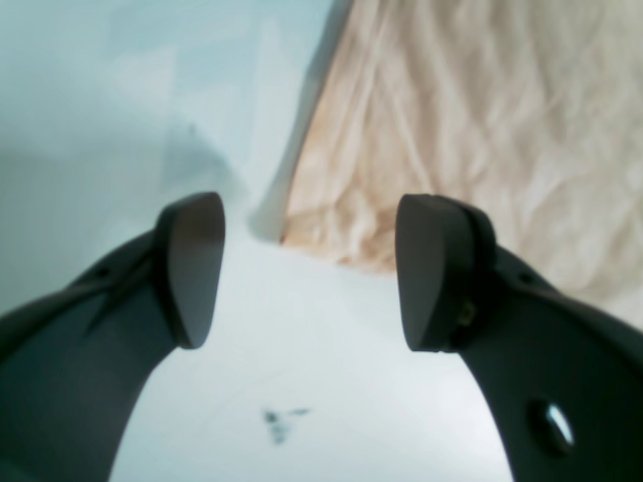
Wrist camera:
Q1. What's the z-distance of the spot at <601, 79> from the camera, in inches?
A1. 9.3

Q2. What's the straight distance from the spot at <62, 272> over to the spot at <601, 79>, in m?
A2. 0.317

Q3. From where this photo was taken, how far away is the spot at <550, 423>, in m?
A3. 0.069

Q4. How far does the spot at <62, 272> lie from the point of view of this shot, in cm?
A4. 12.6

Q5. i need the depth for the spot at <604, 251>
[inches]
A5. 8.4

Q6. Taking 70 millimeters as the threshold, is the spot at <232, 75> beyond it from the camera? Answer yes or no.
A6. Yes

